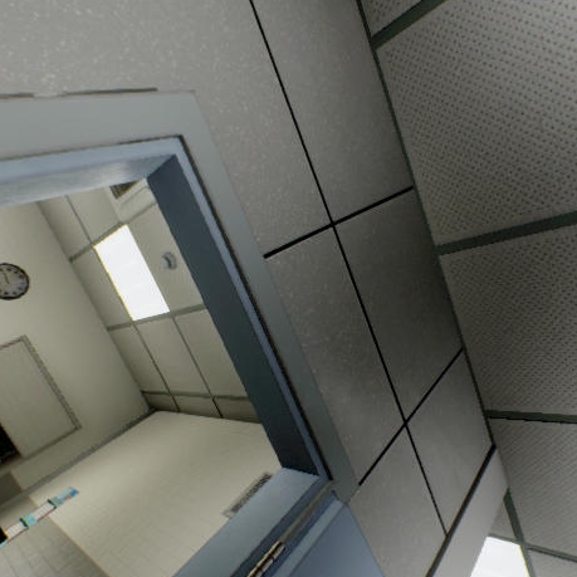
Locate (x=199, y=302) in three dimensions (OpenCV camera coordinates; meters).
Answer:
(-0.82, 0.15, 3.83)

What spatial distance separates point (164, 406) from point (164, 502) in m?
2.34

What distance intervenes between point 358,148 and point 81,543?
3.59 metres

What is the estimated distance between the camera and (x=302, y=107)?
1.57 metres

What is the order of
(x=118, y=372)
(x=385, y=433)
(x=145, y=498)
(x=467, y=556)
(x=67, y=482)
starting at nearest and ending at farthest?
(x=385, y=433)
(x=467, y=556)
(x=145, y=498)
(x=67, y=482)
(x=118, y=372)

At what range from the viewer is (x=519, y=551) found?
93.7 inches

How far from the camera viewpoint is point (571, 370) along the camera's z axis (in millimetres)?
1795

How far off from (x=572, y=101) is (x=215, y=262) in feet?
4.72

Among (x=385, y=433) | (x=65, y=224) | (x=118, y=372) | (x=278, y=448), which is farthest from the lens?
(x=118, y=372)

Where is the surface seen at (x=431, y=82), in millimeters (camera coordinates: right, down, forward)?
(633, -893, 1803)

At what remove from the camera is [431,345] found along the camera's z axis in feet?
6.39

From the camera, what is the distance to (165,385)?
519 cm

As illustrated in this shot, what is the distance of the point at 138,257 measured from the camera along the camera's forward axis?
4.27 metres

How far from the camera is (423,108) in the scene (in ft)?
6.12

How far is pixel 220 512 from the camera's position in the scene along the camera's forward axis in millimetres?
2833

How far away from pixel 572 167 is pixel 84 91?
5.50 ft

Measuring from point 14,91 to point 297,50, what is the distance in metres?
1.01

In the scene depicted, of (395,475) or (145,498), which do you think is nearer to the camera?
(395,475)

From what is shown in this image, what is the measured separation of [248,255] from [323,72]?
36.1 inches

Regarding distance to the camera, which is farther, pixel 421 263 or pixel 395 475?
pixel 421 263

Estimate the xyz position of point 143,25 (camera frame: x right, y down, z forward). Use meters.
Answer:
(-0.38, -0.70, 1.19)

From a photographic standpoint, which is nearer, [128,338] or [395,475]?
[395,475]

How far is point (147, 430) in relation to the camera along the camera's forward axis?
5.11m
